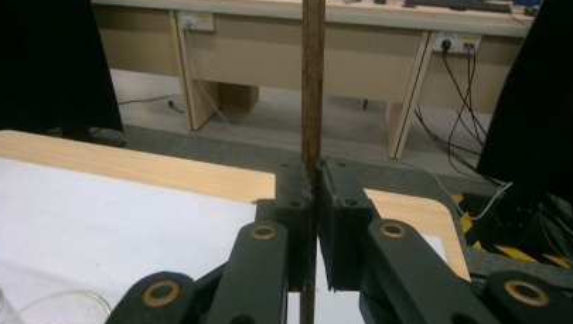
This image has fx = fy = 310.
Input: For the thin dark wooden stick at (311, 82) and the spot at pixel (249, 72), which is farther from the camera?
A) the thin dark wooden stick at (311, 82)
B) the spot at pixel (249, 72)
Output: B
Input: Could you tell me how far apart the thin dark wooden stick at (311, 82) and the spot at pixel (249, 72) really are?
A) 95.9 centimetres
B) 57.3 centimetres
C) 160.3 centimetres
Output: C
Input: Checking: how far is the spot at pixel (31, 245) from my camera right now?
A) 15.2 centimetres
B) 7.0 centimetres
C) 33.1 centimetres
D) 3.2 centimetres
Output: C
